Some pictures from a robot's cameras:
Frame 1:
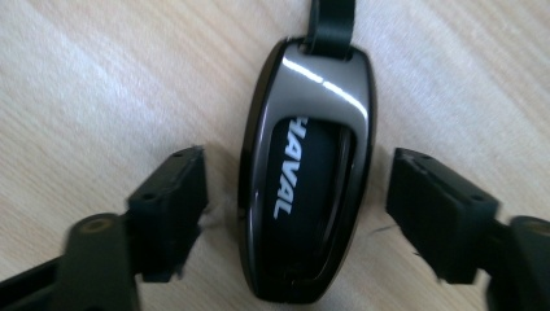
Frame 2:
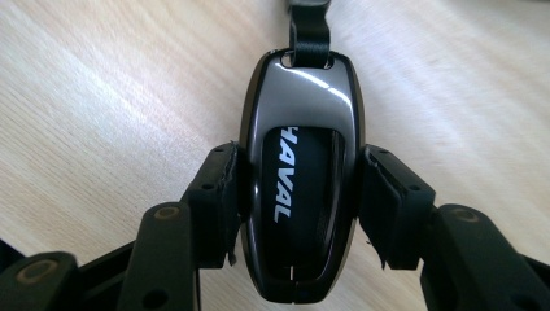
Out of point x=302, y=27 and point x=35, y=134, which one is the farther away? point x=35, y=134
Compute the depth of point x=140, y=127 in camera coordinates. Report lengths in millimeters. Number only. 123
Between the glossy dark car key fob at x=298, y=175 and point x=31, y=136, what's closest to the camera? glossy dark car key fob at x=298, y=175
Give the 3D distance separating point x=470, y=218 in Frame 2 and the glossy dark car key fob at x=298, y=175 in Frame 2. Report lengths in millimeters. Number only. 43
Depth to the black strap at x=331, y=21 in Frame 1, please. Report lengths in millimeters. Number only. 78
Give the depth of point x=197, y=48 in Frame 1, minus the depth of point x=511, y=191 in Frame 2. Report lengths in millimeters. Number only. -38
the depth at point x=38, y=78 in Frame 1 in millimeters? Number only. 93
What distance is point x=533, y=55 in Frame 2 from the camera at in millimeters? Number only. 120
